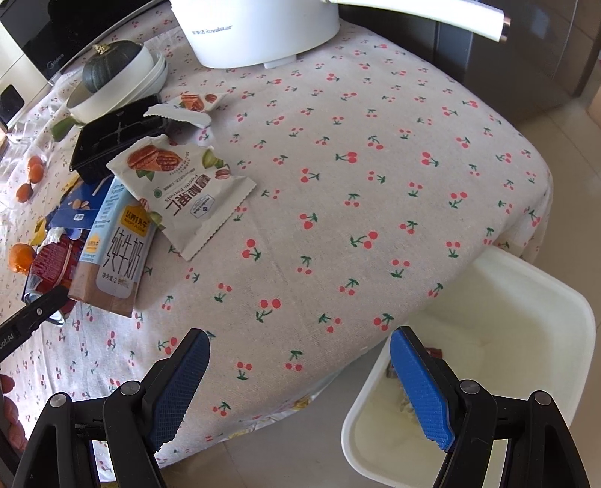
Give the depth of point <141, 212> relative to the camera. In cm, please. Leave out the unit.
18.8
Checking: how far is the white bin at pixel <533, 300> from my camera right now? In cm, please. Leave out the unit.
21.2
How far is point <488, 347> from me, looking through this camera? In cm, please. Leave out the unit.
35.4
